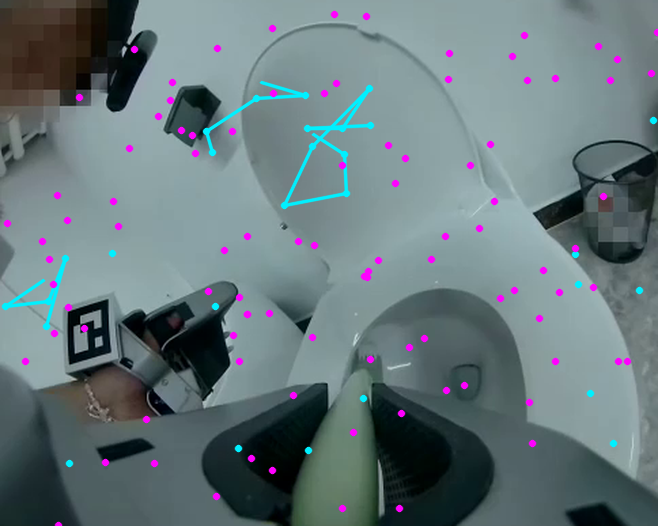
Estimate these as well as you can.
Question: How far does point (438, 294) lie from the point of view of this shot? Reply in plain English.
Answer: From where the picture was taken, point (438, 294) is about 244mm away.

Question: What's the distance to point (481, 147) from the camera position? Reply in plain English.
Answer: Relative to the camera, point (481, 147) sits at a depth of 228mm.

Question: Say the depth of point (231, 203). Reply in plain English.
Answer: The z-distance from the camera to point (231, 203) is 797mm.

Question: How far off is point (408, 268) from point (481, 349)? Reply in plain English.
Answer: The distance of point (481, 349) from point (408, 268) is about 223mm.

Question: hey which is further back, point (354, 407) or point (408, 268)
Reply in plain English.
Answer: Between point (408, 268) and point (354, 407), the one that lies farther from the camera is point (408, 268).

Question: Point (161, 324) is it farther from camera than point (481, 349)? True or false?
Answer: false

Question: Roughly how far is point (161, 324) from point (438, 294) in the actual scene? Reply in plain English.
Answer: Point (161, 324) and point (438, 294) are 319mm apart.

